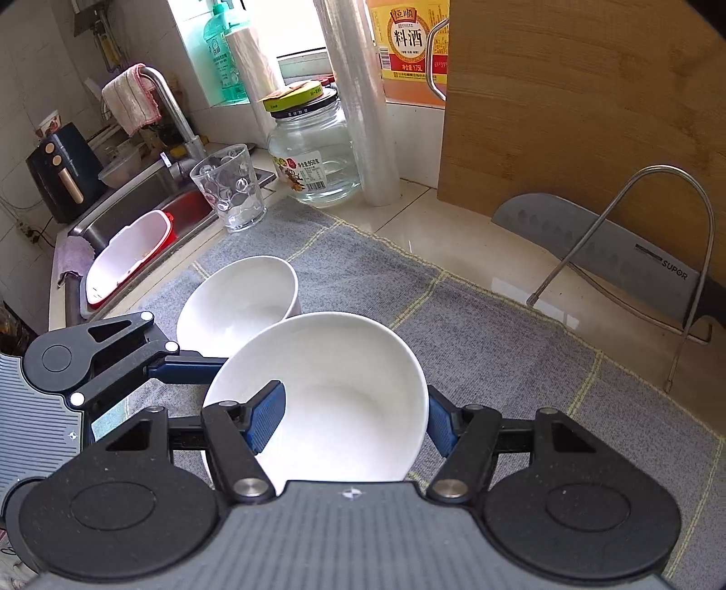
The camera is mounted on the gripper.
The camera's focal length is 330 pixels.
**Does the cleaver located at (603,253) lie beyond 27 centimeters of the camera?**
no

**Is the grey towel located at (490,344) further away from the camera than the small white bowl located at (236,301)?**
no

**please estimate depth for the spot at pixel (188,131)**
53.5 centimeters, roughly.

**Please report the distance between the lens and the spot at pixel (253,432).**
Looks like 10.0 centimeters.

